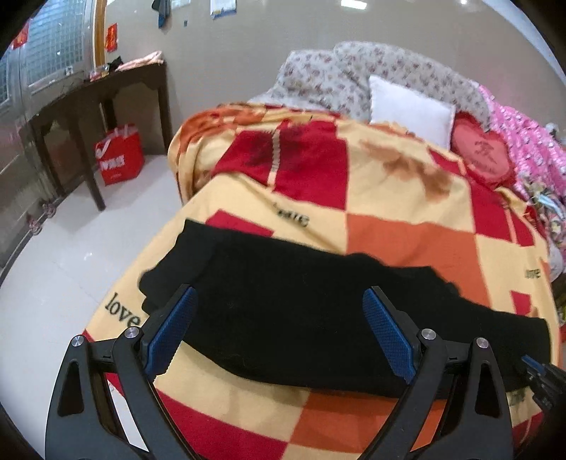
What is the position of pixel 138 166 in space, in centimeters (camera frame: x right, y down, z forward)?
(-105.3, -48.3, 131.8)

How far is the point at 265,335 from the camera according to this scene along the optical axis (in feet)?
0.531

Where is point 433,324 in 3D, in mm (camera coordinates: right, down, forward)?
(147, 89, 157)

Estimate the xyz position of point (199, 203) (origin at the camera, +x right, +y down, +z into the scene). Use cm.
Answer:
(-11.7, -4.1, 30.1)

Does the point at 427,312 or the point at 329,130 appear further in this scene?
the point at 329,130

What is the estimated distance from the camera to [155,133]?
1464mm

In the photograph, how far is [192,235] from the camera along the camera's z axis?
22.6cm

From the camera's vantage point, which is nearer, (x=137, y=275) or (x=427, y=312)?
(x=427, y=312)

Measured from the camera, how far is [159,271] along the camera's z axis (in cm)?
18.7

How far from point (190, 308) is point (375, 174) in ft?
1.098

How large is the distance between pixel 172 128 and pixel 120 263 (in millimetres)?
1177

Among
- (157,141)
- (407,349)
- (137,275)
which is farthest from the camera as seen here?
(157,141)

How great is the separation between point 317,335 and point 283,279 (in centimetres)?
6.0

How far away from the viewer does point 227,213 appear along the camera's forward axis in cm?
29.2

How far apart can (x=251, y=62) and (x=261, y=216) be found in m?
1.243

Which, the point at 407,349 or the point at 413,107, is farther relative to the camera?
the point at 413,107

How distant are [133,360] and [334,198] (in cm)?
31.8

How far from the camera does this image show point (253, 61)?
3.305 ft

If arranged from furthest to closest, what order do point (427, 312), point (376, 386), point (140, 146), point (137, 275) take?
point (140, 146) > point (137, 275) > point (427, 312) > point (376, 386)

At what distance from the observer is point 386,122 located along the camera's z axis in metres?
0.660

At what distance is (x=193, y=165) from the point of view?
454 millimetres

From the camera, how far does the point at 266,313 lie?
17.5cm

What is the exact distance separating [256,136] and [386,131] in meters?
0.322
